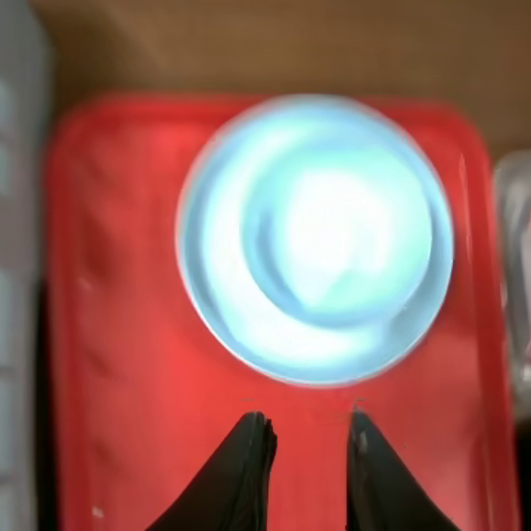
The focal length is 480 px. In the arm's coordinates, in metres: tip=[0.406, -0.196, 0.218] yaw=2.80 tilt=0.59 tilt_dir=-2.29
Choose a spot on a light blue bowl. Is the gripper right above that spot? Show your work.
Light blue bowl: at (314, 266)
Spot straight below the gripper: (228, 351)
Error right in the image: about 0.055 m
Error up in the image: about 0.055 m
Image right, in the arm's axes = (cos(yaw), sin(yaw)) = (cos(2.80), sin(2.80)) = (-0.942, 0.335)
Image up, in the arm's axes = (-sin(yaw), cos(yaw)) = (-0.335, -0.942)
Move = error right * image right + error up * image up = 0.055 * (-0.942, 0.335) + 0.055 * (-0.335, -0.942) = (-0.070, -0.033) m
Target = tip + move = (0.406, -0.196) + (-0.070, -0.033) = (0.336, -0.229) m
Length of the move = sqrt((-0.070)^2 + (-0.033)^2) = 0.077 m
Lined up (within 0.02 m)? 0.077 >= 0.02, so no
